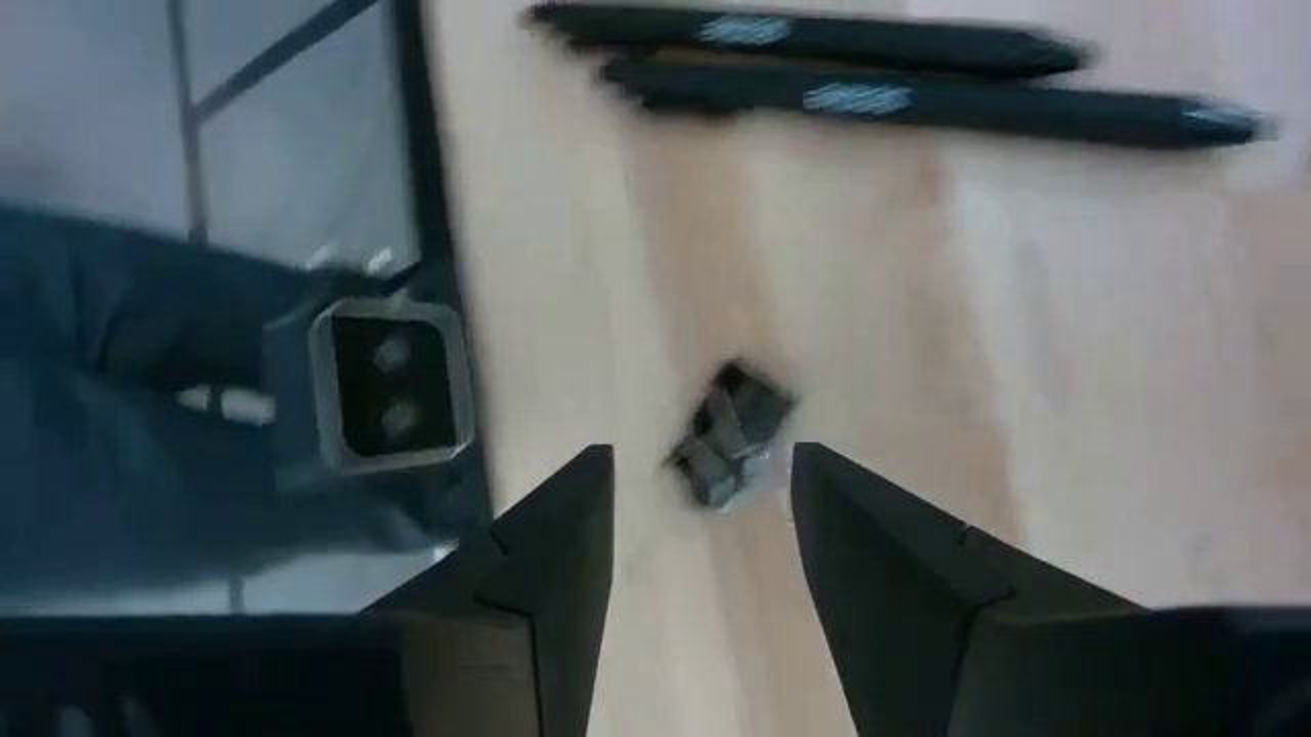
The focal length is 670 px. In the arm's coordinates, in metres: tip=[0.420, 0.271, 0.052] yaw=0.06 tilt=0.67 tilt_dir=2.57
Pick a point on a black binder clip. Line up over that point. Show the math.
Black binder clip: pixel (722, 432)
Where the gripper would land: (823, 448)
Offset right in the picture: about -0.021 m
Offset up in the picture: about 0.003 m
Picture right, in the arm's axes = (cos(yaw), sin(yaw)) = (cos(0.06), sin(0.06)) = (0.998, 0.060)
Picture up, in the arm's axes = (-sin(yaw), cos(yaw)) = (-0.060, 0.998)
Move = offset right * picture right + offset up * picture up = -0.021 * (0.998, 0.060) + 0.003 * (-0.060, 0.998) = (-0.021, 0.002) m
Goal = tip + move = (0.420, 0.271) + (-0.021, 0.002) = (0.399, 0.273) m
Length of the move = sqrt((-0.021)^2 + 0.002^2) = 0.021 m
Lined up before the move (within 0.02 m)? 0.021 >= 0.02, so no
